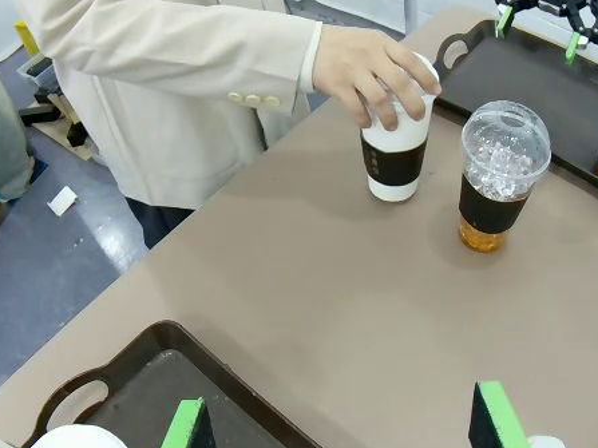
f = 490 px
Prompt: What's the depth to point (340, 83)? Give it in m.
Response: 0.438

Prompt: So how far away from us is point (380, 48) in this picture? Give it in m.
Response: 0.434

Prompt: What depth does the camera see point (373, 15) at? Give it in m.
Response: 2.493

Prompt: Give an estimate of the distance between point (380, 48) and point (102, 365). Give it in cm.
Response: 44.2

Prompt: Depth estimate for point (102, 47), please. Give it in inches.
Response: 17.4

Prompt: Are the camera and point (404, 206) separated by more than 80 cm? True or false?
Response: false

